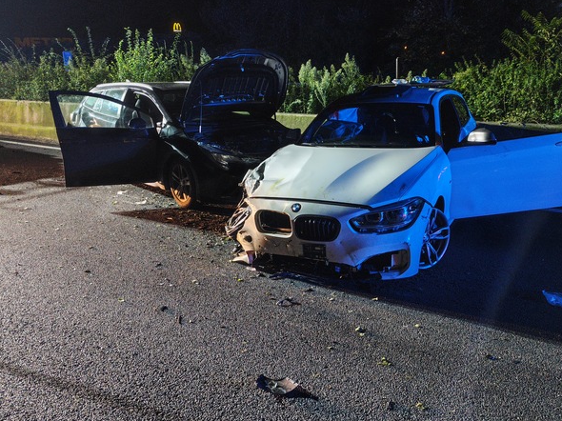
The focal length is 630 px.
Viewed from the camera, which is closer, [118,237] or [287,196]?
[287,196]

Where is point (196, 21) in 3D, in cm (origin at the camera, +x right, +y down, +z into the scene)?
(-602, -1352, 4500)

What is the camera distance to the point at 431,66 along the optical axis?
79.5ft

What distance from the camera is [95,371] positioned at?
12.9 feet

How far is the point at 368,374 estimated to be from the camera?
12.6 feet

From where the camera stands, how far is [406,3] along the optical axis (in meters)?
29.3

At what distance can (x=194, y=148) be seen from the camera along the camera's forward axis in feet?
25.6

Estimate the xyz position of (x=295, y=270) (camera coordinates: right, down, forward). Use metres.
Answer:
(0.14, 0.55, 5.77)

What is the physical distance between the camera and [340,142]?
6.36 meters

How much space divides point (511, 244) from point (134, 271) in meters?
3.84

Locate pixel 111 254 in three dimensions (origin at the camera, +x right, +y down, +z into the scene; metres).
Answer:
(-1.68, 0.44, 6.33)

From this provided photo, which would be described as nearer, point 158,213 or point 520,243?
point 520,243

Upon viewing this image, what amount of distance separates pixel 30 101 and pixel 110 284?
1262 centimetres

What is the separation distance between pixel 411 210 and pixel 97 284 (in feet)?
9.02

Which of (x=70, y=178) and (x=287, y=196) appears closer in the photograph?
(x=287, y=196)

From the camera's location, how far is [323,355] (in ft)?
13.4

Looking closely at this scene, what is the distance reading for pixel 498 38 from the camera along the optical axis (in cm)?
2316

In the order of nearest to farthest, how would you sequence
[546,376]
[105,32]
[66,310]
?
1. [546,376]
2. [66,310]
3. [105,32]

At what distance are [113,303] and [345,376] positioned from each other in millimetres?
2134

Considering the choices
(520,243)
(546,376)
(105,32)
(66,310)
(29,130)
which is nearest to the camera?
(546,376)

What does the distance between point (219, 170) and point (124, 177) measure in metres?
1.26

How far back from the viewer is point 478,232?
7063 mm

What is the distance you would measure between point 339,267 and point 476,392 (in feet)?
5.64
